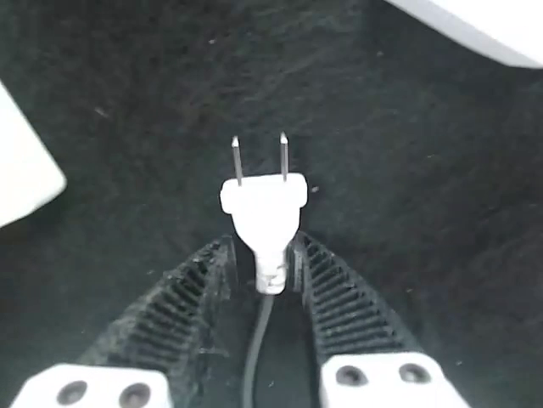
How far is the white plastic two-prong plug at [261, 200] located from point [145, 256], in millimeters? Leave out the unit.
44
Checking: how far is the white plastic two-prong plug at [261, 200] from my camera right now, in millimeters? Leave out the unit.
105
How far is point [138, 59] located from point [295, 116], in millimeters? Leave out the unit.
45
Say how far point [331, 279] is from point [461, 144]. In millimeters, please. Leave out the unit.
55
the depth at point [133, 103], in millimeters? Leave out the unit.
106
